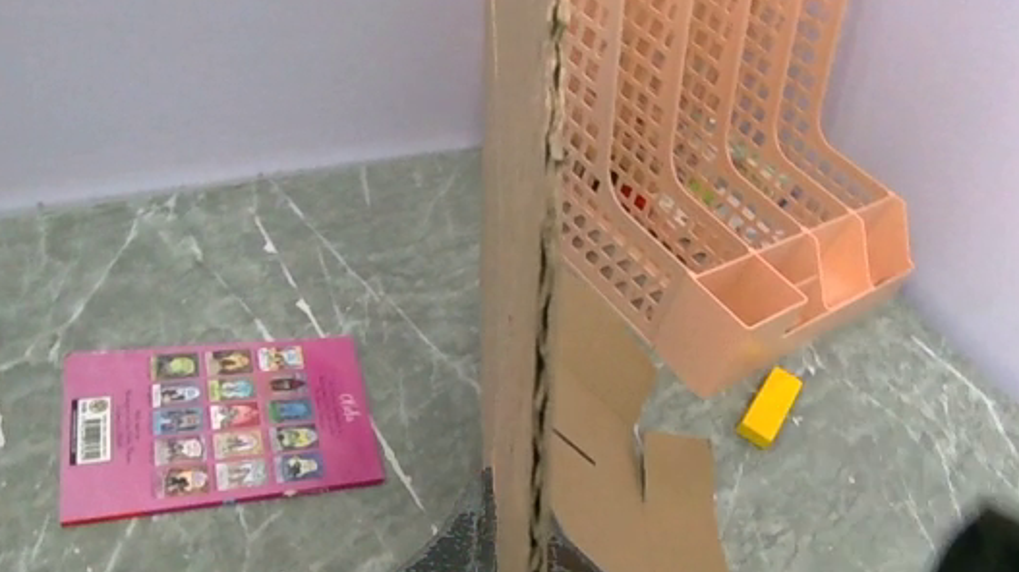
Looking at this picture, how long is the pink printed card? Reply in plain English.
The real-world length of the pink printed card comes to approximately 0.197 m.
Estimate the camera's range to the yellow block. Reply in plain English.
The depth of the yellow block is 0.633 m.
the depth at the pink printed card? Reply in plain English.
The pink printed card is at a depth of 0.503 m.
